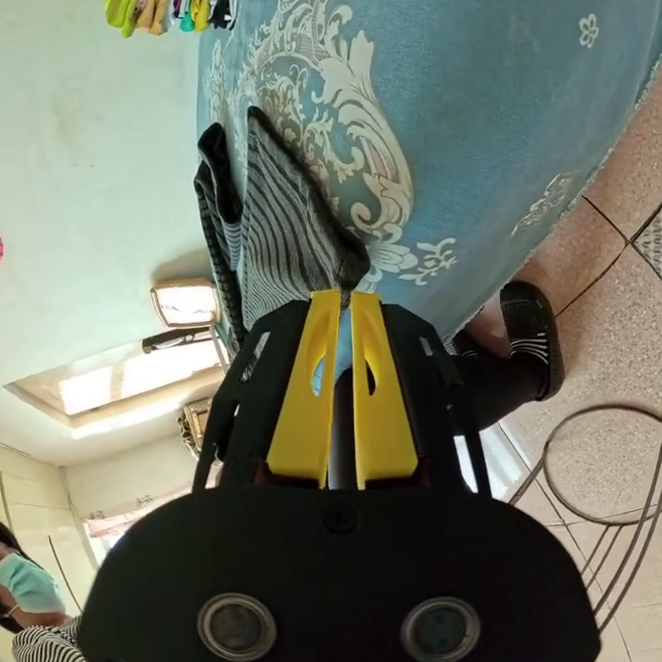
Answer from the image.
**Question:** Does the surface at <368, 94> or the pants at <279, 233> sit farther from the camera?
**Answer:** The pants at <279, 233>

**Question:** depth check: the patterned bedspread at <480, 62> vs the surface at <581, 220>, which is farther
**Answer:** The surface at <581, 220>

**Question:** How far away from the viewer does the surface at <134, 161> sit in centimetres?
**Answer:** 78.1cm

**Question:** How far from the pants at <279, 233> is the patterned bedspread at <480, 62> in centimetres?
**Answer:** 28.2cm

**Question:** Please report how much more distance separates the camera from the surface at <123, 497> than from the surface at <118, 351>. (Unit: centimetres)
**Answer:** 102.6cm

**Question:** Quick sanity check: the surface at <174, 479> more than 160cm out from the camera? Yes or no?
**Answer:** Yes

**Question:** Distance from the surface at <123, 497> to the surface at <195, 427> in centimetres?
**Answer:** 174.6cm

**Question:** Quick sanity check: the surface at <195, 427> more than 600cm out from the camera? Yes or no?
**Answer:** No

